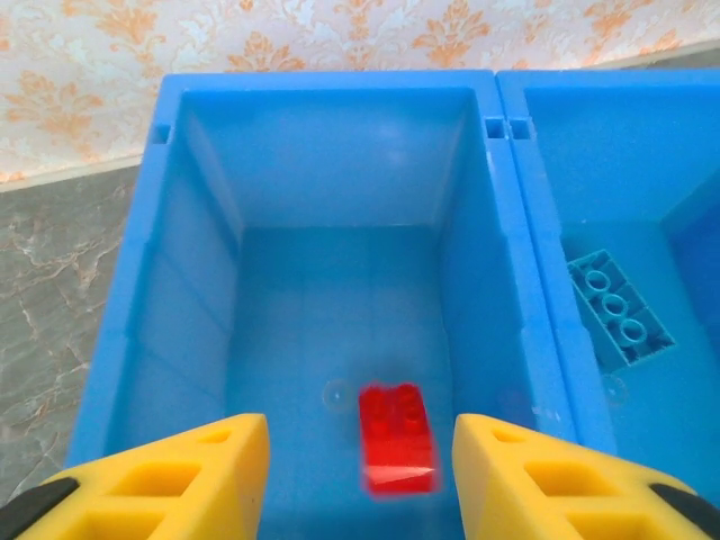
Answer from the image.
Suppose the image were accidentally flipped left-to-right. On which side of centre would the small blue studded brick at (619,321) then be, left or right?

Left.

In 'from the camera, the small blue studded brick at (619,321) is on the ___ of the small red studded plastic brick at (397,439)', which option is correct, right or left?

Right.

